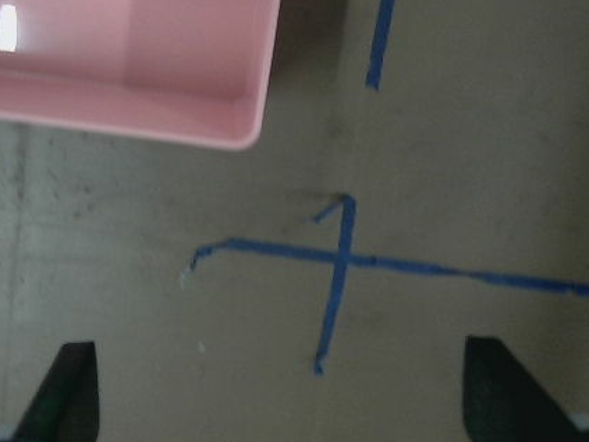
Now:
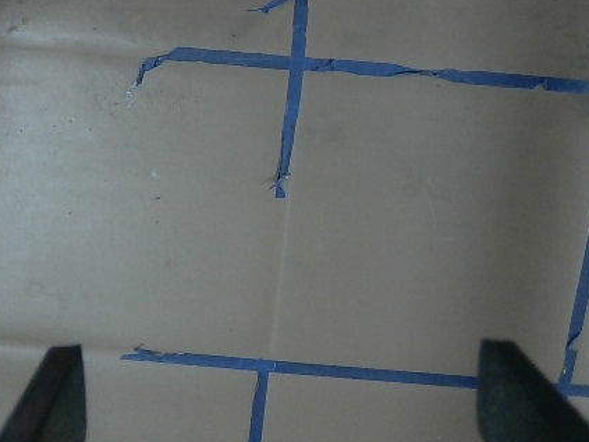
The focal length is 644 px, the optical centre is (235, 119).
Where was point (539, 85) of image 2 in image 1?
[569, 290]
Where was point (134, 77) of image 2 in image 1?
[188, 262]
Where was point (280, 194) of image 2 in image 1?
[319, 372]
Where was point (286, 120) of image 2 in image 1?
[328, 308]
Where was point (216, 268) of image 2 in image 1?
[254, 433]
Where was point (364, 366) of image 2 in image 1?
out of view
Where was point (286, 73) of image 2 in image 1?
[331, 266]
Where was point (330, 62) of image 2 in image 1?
[374, 258]
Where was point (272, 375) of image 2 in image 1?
out of view
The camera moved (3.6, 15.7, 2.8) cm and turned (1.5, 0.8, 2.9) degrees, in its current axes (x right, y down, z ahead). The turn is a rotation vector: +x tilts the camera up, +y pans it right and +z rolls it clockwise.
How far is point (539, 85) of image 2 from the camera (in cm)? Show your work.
Same point in image 1: (569, 290)
Lens distortion: small
With the camera's turn undone = (569, 290) rotated by (-1.5, -0.8, -2.9) degrees = (569, 290)
Disparity in y = 290 - 85 = 205 px
Pixels from centre = 290 - 119 = 171 px
Depth = (focal length * move down - pixels from centre * move ahead) / disparity = (644 * 15.7 - 171 * 2.8) / 205 = (10110.8 - 478.8) / 205 = 9632 / 205 = 47.0 cm
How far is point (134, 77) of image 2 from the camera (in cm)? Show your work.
Same point in image 1: (188, 262)
Lens distortion: small
With the camera's turn undone = (188, 262) rotated by (-1.5, -0.8, -2.9) degrees = (186, 282)
Disparity in y = 282 - 77 = 205 px
Pixels from centre = 282 - 119 = 163 px
Depth = (focal length * move down - pixels from centre * move ahead) / disparity = (644 * 15.7 - 163 * 2.8) / 205 = (10110.8 - 456.4) / 205 = 9654.4 / 205 = 47.1 cm
